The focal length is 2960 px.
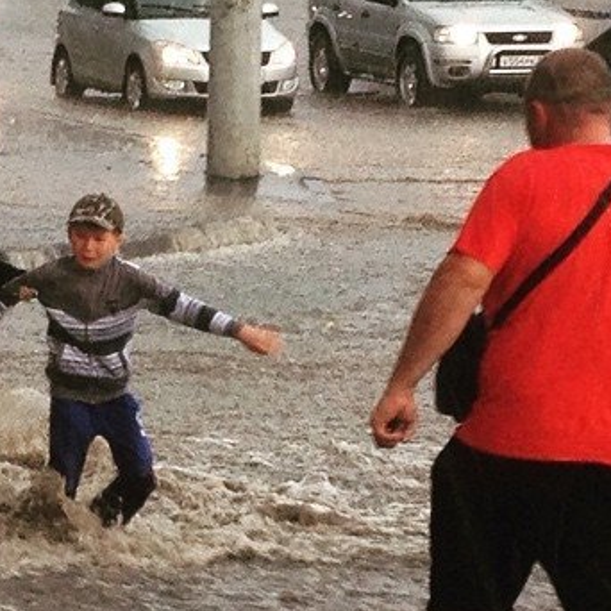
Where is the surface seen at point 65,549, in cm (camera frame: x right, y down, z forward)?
(-75, 76, 919)

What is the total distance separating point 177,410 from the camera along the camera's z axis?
1229cm

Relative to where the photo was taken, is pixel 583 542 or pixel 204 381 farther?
pixel 204 381

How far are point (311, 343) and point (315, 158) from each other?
10.7 metres

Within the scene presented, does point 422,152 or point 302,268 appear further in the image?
point 422,152

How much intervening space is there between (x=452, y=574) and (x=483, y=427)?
0.31 metres

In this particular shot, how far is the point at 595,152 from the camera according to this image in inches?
239

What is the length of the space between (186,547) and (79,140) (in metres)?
16.8

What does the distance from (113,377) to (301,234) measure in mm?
10030

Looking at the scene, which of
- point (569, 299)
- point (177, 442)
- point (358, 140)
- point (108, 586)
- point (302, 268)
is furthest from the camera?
point (358, 140)

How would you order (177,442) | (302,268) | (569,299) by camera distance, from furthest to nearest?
(302,268) > (177,442) > (569,299)

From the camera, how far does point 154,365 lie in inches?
534

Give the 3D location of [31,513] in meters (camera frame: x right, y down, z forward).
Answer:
(-0.86, 0.65, 9.27)

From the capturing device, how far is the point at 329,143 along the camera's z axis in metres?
26.3

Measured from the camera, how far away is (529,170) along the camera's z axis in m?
6.00

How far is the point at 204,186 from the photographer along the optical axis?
21979 millimetres

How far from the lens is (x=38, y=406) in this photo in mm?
10839

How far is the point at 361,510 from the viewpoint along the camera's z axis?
1018cm

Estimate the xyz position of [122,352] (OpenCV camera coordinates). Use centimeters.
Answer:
(-56, 14, 900)

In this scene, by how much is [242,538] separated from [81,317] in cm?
108

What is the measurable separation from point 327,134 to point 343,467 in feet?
54.1

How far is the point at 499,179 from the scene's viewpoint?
5.99 metres

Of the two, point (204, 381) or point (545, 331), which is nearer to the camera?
point (545, 331)
